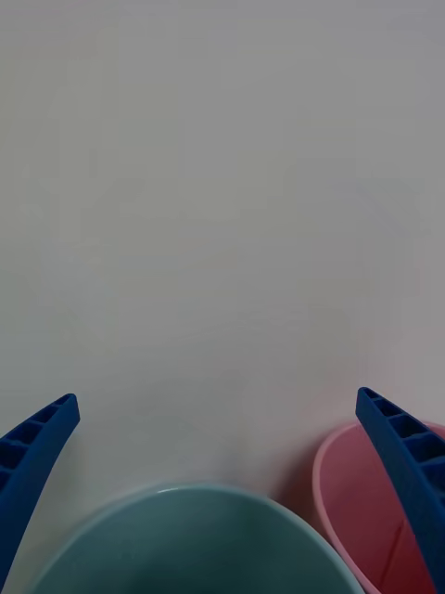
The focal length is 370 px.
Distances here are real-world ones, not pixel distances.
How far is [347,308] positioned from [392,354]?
78mm

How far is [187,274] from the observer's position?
18.8cm

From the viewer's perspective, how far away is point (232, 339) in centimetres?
21.5

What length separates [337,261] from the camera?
23.5 cm

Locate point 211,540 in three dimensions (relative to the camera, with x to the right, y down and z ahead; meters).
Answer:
(-0.006, 0.151, 0.226)

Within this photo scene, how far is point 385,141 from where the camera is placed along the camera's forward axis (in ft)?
0.743

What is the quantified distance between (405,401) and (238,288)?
217mm

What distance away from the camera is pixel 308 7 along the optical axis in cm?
18.5

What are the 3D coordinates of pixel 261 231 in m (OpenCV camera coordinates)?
(0.022, -0.037, 0.201)

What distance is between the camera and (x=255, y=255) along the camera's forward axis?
0.204m

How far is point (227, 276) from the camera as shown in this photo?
199 millimetres

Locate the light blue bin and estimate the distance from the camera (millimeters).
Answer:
(194, 538), 226 millimeters

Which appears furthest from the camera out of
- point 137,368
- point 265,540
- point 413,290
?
point 413,290

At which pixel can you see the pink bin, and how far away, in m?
(362, 501), 0.308 m

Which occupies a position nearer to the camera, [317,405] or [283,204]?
[283,204]

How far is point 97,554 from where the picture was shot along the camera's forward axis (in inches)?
7.87

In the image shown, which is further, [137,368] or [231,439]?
[231,439]

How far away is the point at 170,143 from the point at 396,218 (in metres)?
0.167

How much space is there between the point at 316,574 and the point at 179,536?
0.083m
